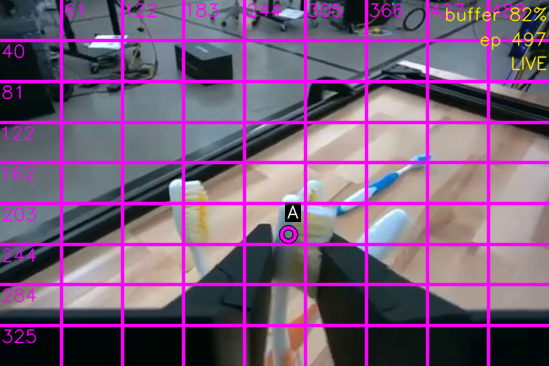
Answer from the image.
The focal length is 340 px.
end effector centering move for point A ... left: 0.2 centimeters, up: 0.6 centimeters
